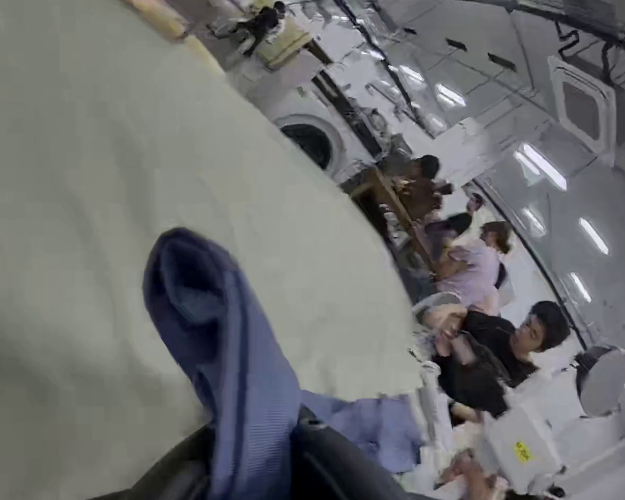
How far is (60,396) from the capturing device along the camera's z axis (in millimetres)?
123

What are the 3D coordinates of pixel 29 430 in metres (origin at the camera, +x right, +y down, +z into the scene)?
(-0.153, 0.100, 0.095)

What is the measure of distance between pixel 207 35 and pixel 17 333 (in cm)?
546.0

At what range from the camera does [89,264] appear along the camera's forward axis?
188 millimetres

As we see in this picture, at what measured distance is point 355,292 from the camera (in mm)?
713

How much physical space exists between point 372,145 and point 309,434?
5.225ft

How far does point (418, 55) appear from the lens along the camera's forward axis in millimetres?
7500

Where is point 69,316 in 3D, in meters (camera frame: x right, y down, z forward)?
(-0.162, 0.043, 0.156)

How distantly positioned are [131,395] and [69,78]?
0.37 metres

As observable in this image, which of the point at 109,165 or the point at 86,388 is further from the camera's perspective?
the point at 109,165

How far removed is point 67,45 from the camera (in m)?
0.27

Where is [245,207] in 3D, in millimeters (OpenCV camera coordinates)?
(-103, -67, 465)

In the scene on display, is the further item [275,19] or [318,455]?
[275,19]

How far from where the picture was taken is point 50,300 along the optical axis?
14.8 cm

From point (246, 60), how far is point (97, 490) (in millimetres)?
6439

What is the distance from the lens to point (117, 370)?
16.7 cm

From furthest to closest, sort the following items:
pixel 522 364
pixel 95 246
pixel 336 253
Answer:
1. pixel 522 364
2. pixel 336 253
3. pixel 95 246

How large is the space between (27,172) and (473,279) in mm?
1908

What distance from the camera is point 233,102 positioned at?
779mm

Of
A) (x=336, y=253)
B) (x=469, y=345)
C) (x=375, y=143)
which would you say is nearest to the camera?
(x=469, y=345)

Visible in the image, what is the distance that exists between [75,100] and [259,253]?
0.32 m

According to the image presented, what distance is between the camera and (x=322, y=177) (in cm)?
116.4

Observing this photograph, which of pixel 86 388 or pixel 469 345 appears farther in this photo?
pixel 469 345
